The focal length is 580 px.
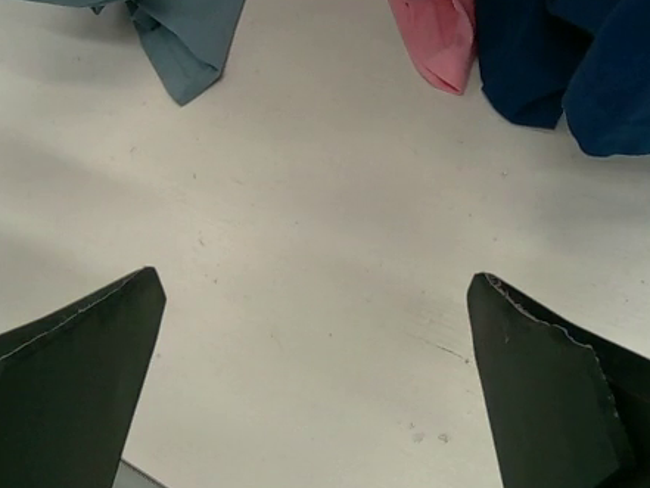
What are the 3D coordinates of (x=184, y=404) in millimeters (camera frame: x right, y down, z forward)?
(-95, 109, 399)

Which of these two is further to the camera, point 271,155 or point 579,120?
point 271,155

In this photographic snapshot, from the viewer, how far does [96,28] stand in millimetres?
541

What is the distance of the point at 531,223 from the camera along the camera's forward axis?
38.3 cm

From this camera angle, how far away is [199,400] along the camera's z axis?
39.8 cm

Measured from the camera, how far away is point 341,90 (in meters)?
0.454

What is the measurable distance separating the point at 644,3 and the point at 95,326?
233 mm

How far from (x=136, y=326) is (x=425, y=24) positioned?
384 millimetres

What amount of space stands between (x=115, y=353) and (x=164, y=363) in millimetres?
306

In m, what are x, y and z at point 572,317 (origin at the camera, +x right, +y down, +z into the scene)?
(0.155, 0.046, 0.358)

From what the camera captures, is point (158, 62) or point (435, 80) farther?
point (158, 62)

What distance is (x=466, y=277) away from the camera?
0.382 meters

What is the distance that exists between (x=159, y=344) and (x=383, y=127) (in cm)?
22.9

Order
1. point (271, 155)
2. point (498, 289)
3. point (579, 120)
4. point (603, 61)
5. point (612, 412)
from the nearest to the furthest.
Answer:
1. point (612, 412)
2. point (498, 289)
3. point (603, 61)
4. point (579, 120)
5. point (271, 155)

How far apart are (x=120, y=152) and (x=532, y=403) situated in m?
0.448

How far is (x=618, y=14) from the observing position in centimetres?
23.8

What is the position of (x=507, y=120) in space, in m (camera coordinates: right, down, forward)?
(0.131, -0.089, 0.407)

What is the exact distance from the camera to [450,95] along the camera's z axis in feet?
1.409

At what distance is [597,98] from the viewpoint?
25.9 cm

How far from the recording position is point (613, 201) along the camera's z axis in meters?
0.375

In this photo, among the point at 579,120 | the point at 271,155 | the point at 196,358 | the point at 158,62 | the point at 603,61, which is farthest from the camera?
the point at 158,62

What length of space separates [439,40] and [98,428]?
39.4 centimetres

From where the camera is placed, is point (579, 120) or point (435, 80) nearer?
point (579, 120)
